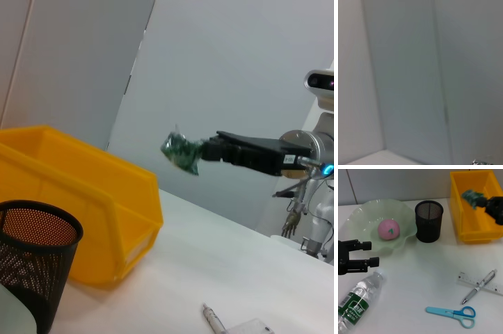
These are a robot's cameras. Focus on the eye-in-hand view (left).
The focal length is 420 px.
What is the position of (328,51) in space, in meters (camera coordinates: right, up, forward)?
(0.333, 0.238, 0.896)

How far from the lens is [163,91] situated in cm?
92.5

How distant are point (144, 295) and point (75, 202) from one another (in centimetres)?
14.9

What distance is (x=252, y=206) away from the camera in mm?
984

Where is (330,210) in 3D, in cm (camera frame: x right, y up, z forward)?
(70.5, -18.9, 187.2)

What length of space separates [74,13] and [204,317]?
17.88 inches

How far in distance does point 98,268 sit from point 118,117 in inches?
20.60

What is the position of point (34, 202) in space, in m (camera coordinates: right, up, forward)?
(-0.129, -0.035, 0.410)

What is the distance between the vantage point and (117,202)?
58.6 cm

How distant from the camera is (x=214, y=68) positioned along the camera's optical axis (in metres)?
0.909

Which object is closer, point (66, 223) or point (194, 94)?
point (66, 223)

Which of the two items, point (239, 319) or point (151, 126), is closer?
point (239, 319)

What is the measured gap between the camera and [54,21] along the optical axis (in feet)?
1.894

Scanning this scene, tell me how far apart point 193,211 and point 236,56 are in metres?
0.339

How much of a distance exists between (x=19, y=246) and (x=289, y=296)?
456 millimetres

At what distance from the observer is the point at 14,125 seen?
58.8 centimetres

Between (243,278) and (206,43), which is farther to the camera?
(206,43)

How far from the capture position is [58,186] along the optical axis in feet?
1.527

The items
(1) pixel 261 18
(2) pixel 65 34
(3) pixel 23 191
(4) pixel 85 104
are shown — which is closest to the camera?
(3) pixel 23 191

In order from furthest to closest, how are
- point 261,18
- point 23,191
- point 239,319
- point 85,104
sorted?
point 261,18
point 85,104
point 239,319
point 23,191

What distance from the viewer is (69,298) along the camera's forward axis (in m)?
0.461

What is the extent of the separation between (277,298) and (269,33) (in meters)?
0.534

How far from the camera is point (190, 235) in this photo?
737 mm
